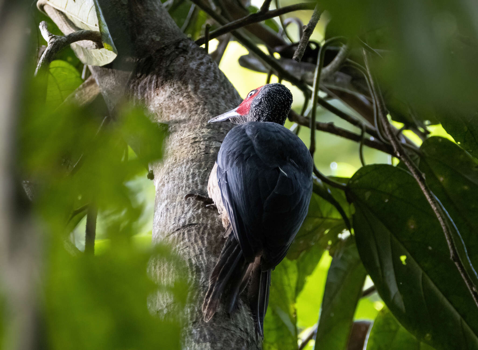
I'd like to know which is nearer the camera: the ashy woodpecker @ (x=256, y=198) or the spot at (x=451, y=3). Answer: Pretty sure it's the spot at (x=451, y=3).
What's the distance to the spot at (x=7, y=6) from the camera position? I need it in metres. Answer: Roughly 0.368 m.
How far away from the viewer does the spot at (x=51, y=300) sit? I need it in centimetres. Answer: Its depth is about 37.2 cm.
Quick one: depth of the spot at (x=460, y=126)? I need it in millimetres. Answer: It's about 822 mm away.
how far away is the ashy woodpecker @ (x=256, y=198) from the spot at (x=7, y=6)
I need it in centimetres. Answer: ~40.7 cm
